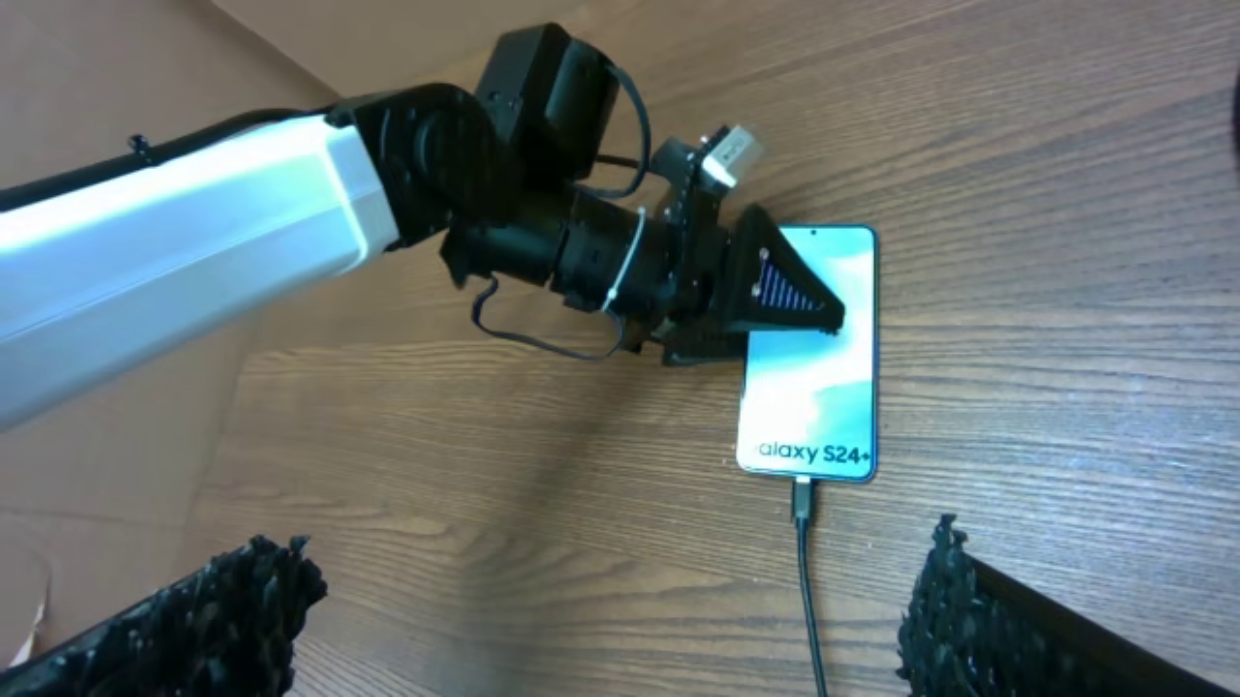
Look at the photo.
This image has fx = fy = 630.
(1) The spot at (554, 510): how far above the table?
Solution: 0 millimetres.
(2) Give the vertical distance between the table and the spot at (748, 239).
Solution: 96 millimetres.
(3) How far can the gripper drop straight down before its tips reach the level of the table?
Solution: 289 millimetres.
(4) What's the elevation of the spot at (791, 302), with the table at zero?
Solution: 57 millimetres.
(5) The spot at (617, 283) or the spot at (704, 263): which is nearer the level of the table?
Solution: The spot at (704, 263).
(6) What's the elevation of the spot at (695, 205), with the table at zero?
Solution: 119 millimetres.
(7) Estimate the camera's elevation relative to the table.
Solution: 373 millimetres.
